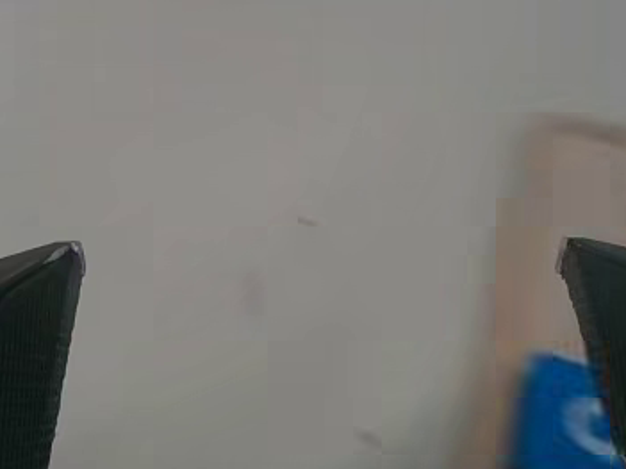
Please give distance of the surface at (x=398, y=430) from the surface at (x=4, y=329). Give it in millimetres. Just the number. 101
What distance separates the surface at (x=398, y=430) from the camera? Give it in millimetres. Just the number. 154
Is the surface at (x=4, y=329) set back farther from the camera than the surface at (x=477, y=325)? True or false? false
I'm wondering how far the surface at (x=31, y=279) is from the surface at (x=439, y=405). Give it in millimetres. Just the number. 103
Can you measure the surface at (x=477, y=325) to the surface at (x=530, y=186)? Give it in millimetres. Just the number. 55
